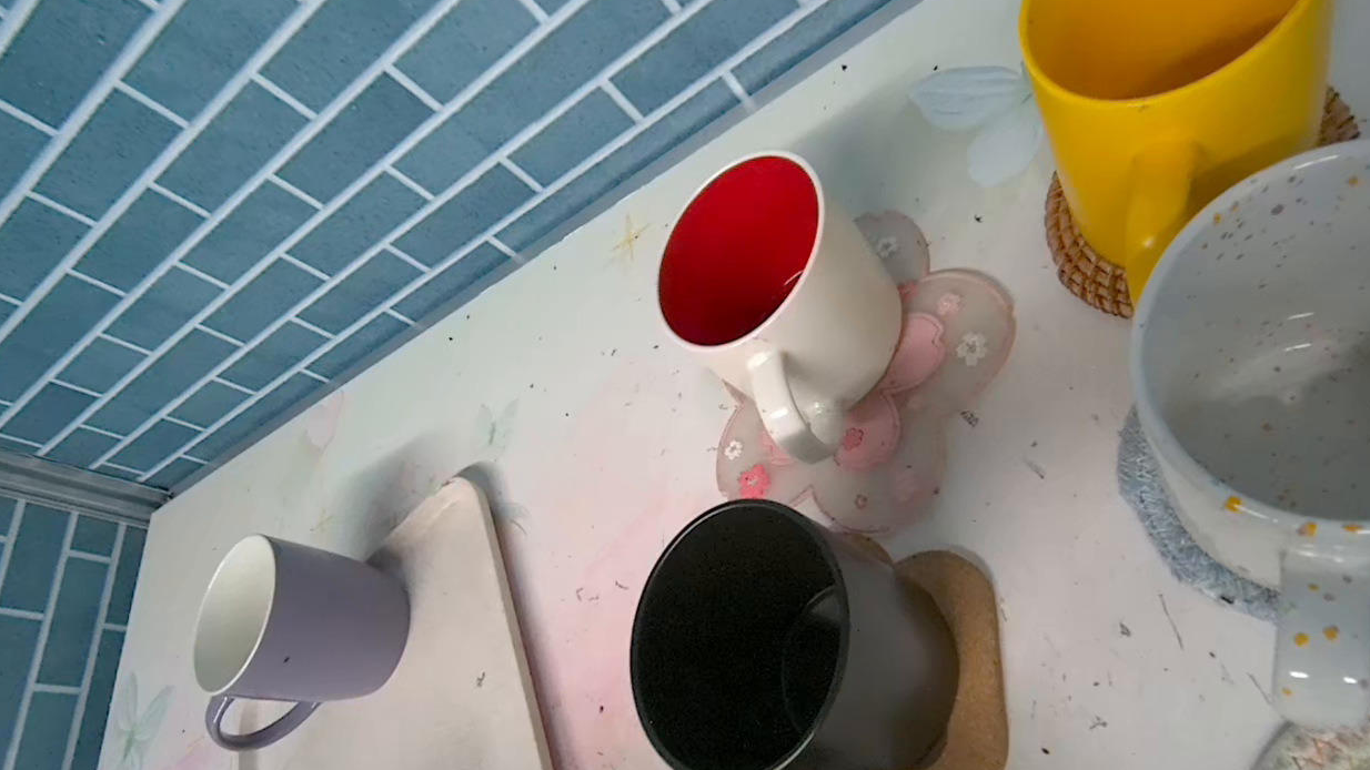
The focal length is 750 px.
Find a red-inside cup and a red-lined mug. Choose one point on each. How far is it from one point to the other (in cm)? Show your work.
Red-inside cup: at (743, 237), depth ≈ 34.5 cm
Red-lined mug: at (824, 340), depth ≈ 30.6 cm
Difference in the image plane ≈ 6.1 cm
Depth difference = 34.5 - 30.6 = 3.9 cm
Straight-line distance = √(difference in the image plane² + depth difference²) = √(6.1² + 3.9²) = 7.2 cm
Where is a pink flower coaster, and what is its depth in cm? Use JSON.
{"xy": [876, 487], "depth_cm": 33.5}
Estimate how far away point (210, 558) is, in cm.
69.2
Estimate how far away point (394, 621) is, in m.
0.486
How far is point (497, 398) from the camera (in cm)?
51.7
